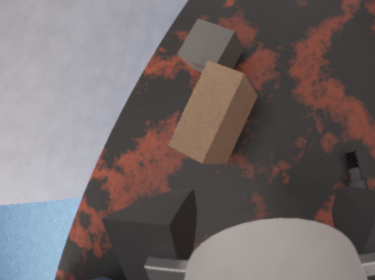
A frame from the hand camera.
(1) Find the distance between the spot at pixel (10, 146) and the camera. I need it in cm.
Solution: The spot at pixel (10, 146) sits about 62.5 centimetres away.
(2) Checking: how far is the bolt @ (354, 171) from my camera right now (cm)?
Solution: It's 25.0 centimetres away.
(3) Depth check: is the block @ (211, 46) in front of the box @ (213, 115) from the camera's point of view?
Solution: No.
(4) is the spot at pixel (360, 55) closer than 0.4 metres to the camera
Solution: Yes.
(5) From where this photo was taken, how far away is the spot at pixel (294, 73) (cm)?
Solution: Depth: 30.3 centimetres.
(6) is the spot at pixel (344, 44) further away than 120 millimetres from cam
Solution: Yes.
